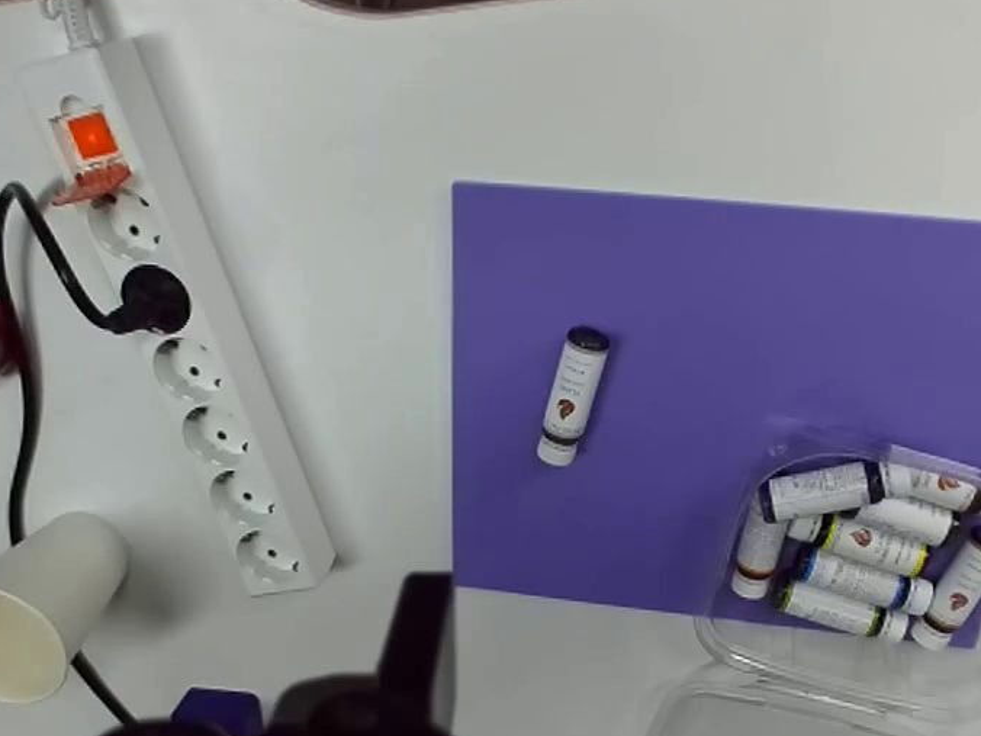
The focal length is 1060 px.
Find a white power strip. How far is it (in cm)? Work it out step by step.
Position in the image: (93, 82)
Endpoints: (71, 52), (305, 587)
Size in the image = √((305 − 71)² + (587 − 52)²) = 584 px
True size ≈ 31.9 cm
Distance from the camera = focal length × true size ÷ size in the image = 1060 × 31.9 ÷ 584 = 57.9 cm
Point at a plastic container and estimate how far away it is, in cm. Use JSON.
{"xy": [803, 732], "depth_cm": 69.8}
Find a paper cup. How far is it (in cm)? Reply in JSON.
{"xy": [9, 623], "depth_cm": 65.3}
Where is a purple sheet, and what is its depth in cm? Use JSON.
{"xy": [790, 318], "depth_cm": 57.1}
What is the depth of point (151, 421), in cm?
66.4
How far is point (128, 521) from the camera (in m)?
0.705
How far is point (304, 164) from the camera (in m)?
0.571
